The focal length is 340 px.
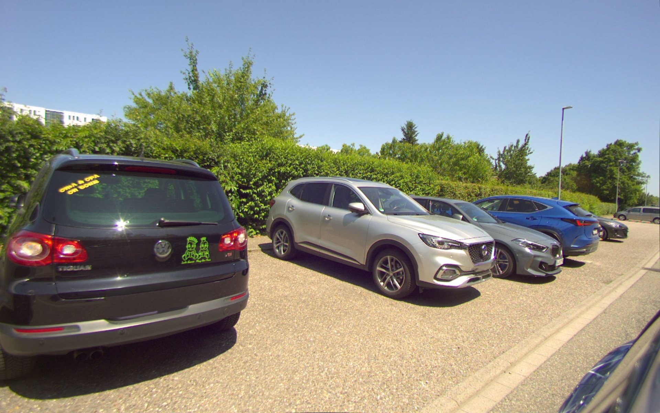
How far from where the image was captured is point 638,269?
27.6ft

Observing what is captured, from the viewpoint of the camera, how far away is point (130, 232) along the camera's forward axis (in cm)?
226

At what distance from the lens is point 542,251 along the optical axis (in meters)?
6.25

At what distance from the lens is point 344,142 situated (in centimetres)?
4794

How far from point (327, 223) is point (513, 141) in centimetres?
2888

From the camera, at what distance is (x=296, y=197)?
6.76m

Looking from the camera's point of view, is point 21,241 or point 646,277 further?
point 646,277

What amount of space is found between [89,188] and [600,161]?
88419mm

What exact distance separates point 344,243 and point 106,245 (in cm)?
384

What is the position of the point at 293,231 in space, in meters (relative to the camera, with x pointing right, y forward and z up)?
(-0.63, 6.60, -0.53)

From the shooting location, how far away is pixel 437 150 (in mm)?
19115

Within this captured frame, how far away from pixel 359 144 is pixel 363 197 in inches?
1730

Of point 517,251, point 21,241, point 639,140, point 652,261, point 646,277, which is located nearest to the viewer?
point 21,241

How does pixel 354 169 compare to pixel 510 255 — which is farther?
pixel 354 169

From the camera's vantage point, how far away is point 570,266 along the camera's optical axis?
8186mm

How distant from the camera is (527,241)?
6333 millimetres

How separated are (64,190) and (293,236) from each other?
4485mm

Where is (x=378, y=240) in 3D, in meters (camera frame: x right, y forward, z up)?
(0.79, 5.03, -0.53)

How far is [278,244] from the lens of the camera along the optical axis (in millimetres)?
6930

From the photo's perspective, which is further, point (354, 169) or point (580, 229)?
point (354, 169)

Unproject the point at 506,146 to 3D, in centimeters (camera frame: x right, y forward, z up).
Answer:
(1525, 2871, 450)

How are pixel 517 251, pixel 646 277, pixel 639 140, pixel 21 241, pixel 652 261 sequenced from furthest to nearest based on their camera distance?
pixel 639 140
pixel 652 261
pixel 646 277
pixel 517 251
pixel 21 241

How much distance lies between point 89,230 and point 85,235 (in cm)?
13
